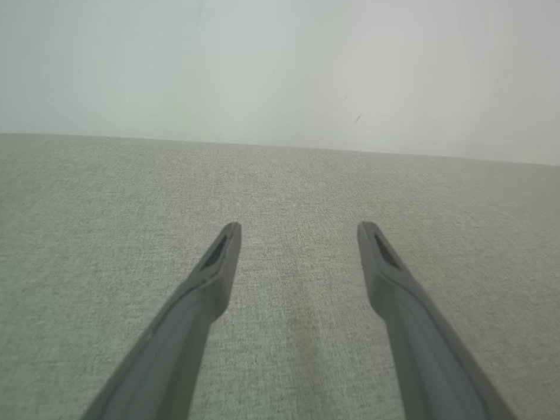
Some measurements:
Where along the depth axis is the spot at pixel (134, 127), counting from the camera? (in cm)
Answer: about 46.9 centimeters
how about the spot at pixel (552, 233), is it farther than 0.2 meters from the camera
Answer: yes
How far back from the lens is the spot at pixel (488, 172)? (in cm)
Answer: about 37.2 centimeters
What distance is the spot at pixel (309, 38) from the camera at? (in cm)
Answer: about 44.1 centimeters
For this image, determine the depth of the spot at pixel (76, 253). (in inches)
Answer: about 6.7 inches
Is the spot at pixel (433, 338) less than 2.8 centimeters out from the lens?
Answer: no
